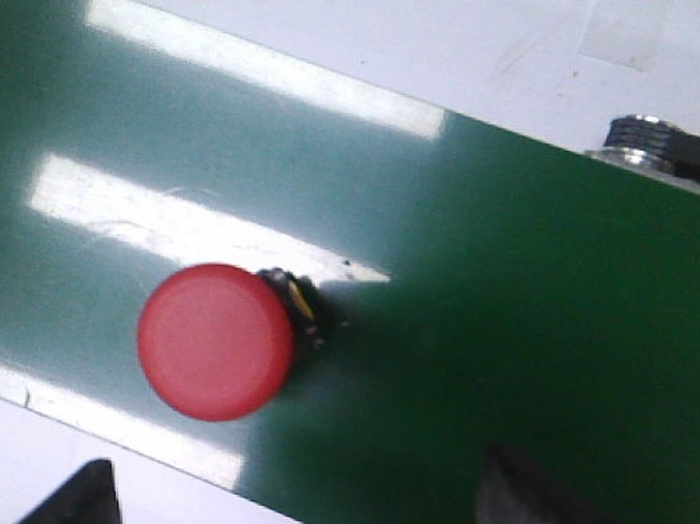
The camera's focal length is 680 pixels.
From this vantage point, how far off is the red button (cm)? Leave out the unit.
Answer:
15.8
Determine the physical width of the red button. I need it in cm. Leave out the unit.
Answer:
3.6
